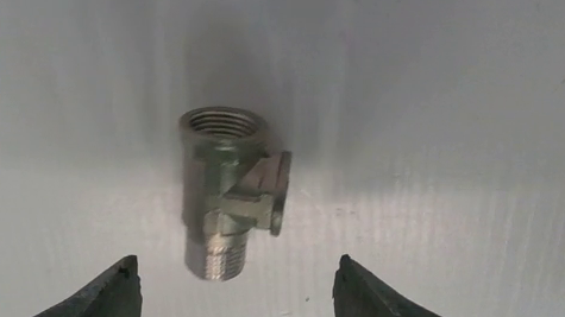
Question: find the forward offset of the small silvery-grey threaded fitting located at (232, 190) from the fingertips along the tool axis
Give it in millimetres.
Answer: ~15 millimetres

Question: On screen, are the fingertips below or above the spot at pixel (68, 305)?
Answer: above

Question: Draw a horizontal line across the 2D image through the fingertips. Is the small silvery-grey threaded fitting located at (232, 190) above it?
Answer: yes

